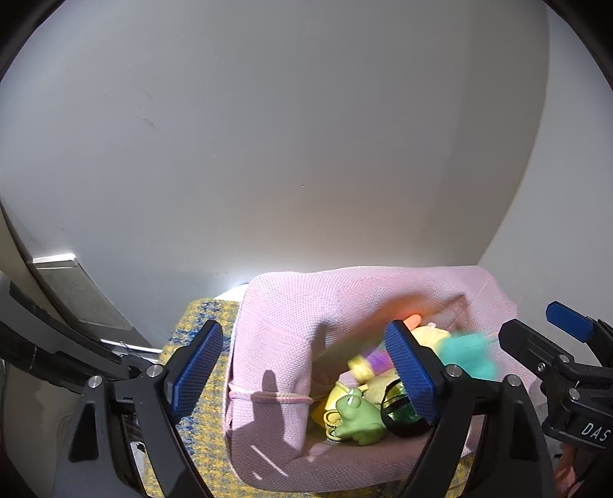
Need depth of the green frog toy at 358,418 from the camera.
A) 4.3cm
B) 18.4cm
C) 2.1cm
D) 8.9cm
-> B
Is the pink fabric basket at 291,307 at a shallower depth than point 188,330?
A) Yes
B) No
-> A
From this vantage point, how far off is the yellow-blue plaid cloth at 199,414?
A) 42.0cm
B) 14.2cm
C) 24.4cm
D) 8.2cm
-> C
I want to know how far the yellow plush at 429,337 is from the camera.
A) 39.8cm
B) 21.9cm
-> B
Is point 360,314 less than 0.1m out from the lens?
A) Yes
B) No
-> B
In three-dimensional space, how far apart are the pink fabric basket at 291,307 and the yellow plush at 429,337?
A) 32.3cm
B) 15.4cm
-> B
